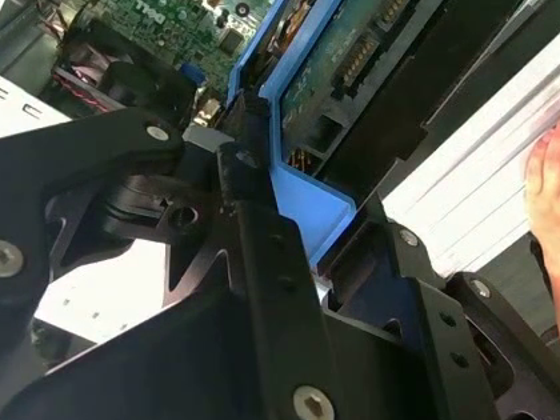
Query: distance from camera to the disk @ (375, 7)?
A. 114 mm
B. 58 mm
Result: A. 114 mm
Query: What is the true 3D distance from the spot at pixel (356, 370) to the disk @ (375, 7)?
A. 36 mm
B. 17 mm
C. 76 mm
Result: C. 76 mm
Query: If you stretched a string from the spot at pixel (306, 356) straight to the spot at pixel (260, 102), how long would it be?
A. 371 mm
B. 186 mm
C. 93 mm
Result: C. 93 mm
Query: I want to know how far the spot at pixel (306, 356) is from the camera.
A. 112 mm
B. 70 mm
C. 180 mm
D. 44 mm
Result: B. 70 mm
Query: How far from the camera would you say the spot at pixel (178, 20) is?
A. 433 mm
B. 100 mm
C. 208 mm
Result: A. 433 mm
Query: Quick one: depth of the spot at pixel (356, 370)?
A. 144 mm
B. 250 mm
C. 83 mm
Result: C. 83 mm
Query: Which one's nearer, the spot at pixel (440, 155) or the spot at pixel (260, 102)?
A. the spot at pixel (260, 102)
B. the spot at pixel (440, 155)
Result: A. the spot at pixel (260, 102)
